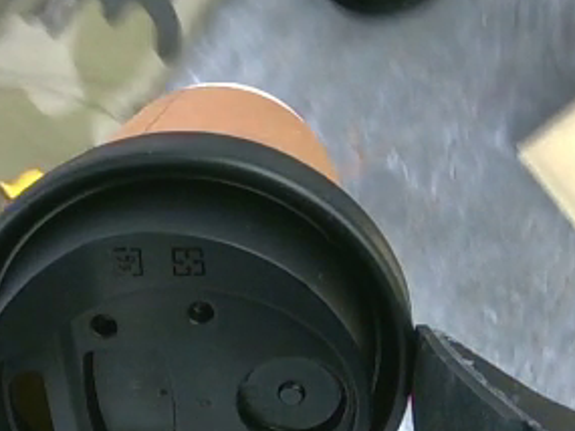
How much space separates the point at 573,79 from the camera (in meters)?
0.481

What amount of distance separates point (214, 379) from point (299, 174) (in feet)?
0.123

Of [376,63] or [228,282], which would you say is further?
[376,63]

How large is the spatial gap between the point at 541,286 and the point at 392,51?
6.58 inches

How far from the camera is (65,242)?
12.5cm

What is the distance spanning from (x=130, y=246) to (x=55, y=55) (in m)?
0.408

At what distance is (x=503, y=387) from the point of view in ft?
0.369

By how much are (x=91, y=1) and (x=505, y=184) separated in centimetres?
27.7

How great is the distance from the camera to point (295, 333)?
0.128 meters

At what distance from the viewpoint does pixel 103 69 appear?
49.4 cm

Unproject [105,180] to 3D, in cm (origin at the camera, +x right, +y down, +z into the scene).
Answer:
(-3.0, -0.6, 13.0)

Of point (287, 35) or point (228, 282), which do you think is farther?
point (287, 35)

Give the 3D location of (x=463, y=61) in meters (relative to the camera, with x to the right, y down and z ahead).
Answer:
(0.104, -0.092, 0.492)

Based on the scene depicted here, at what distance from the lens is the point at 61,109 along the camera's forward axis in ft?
1.623

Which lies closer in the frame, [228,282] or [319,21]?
[228,282]

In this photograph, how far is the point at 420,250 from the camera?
1.599ft

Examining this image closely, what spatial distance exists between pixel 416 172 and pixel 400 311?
360 mm

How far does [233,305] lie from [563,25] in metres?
0.416

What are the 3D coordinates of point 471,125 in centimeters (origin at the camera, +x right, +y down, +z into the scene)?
(10.9, -5.3, 48.8)

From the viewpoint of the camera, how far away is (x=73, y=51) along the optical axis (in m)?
0.495

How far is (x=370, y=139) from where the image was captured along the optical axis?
49.7cm
